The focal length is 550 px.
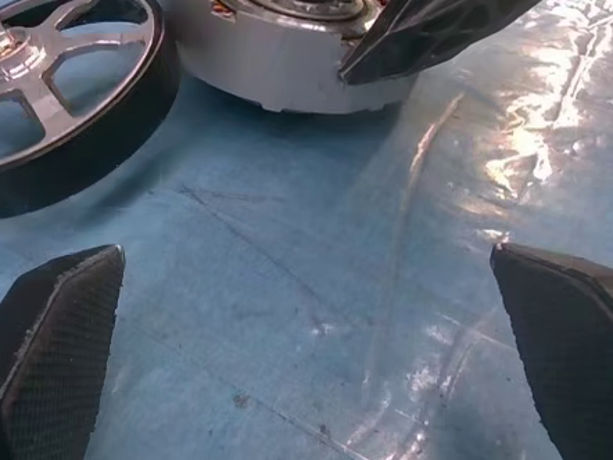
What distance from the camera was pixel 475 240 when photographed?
0.151 m

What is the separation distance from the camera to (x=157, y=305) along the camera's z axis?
12.4 centimetres

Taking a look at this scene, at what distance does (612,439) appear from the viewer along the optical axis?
0.073 metres

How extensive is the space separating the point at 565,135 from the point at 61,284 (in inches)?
6.88

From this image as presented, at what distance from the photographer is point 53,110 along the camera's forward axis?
0.417ft

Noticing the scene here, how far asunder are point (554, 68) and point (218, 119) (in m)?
0.139

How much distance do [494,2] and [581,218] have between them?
72mm

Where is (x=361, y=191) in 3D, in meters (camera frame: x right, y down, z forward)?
(0.016, -0.011, 0.162)

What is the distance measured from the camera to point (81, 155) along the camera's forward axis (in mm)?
123

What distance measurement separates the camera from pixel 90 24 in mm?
162

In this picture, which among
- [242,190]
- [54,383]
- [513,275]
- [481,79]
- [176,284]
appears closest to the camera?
[54,383]

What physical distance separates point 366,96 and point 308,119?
1.14 inches

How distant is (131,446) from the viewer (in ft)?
0.326

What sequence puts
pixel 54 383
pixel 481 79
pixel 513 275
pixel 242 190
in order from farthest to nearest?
pixel 481 79
pixel 242 190
pixel 513 275
pixel 54 383

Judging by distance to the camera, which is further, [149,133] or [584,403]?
[149,133]

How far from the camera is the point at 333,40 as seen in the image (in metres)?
0.144

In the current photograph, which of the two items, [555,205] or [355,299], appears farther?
[555,205]

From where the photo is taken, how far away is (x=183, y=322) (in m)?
0.121

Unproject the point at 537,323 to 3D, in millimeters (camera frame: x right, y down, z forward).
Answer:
(37, 15, 91)

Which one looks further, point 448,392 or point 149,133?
point 149,133

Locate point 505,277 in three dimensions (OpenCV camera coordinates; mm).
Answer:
(35, 9, 100)

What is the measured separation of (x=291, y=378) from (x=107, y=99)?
0.077m

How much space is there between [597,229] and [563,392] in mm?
92
